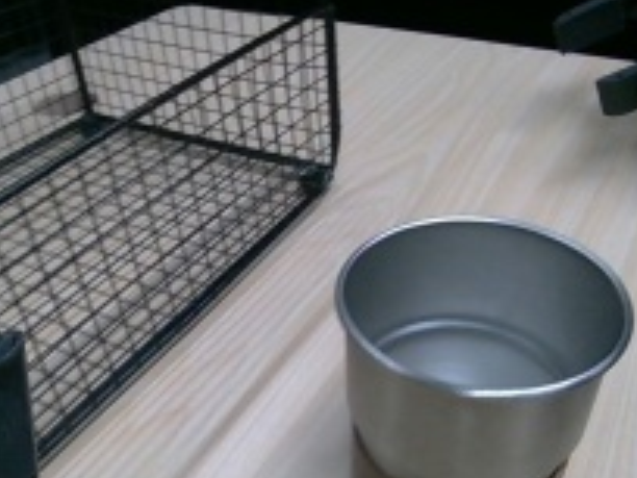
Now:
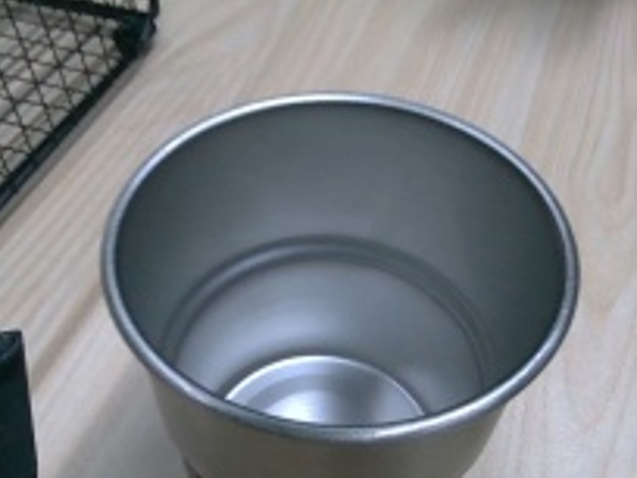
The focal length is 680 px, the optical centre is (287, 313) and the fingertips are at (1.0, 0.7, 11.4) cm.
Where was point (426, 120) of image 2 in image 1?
[538, 236]
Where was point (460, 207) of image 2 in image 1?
[560, 294]
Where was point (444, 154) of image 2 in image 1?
[549, 259]
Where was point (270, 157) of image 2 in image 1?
[431, 255]
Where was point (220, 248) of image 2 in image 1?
[393, 315]
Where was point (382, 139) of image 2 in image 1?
[508, 249]
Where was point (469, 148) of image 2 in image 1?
[567, 254]
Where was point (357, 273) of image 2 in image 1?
[487, 342]
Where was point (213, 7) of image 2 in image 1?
[376, 162]
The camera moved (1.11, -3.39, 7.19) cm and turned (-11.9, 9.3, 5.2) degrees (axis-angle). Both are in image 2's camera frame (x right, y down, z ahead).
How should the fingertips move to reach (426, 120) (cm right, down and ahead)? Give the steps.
In image 1: (538, 236)
Lens distortion: small
Without the rotation = (538, 236) rotated by (11.9, -9.3, -5.2) degrees = (413, 76)
Disparity in y = 76 - 120 = -44 px
Pixels from centre = 76 - 313 = -237 px
Depth = (focal length × move down - pixels from centre × move ahead) / disparity = (680 × (-3.39) - (-237) × 7.19) / (-44) = (-2305.2 - (-1704.03)) / (-44) = -601.17 / (-44) = 13.7 cm
Right of the camera = (x - centre x) × depth / focal length = (426 - 287) × 13.7 / 680 = 2.8 cm
Down from the camera = (y - centre y) × depth / focal length = (120 - 313) × 13.7 / 680 = -3.9 cm
From the fingertips = (right, down, depth) - fingertips = (2.8, -3.9, 13.7) - (1.0, 0.7, 11.4) = (1.8, -4.6, 2.3) cm
Between the fingers? no
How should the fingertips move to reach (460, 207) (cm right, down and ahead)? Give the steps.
In image 1: (560, 294)
Lens distortion: small
Without the rotation = (560, 294) rotated by (11.9, -9.3, -5.2) degrees = (436, 135)
Disparity in y = 135 - 207 = -72 px
Pixels from centre = 135 - 313 = -178 px
Depth = (focal length × move down - pixels from centre × move ahead) / disparity = (680 × (-3.39) - (-178) × 7.19) / (-72) = (-2305.2 - (-1279.82)) / (-72) = -1025.38 / (-72) = 14.2 cm
Right of the camera = (x - centre x) × depth / focal length = (460 - 287) × 14.2 / 680 = 3.6 cm
Down from the camera = (y - centre y) × depth / focal length = (207 - 313) × 14.2 / 680 = -2.2 cm
From the fingertips = (right, down, depth) - fingertips = (3.6, -2.2, 14.2) - (1.0, 0.7, 11.4) = (2.6, -2.9, 2.8) cm
Between the fingers? no
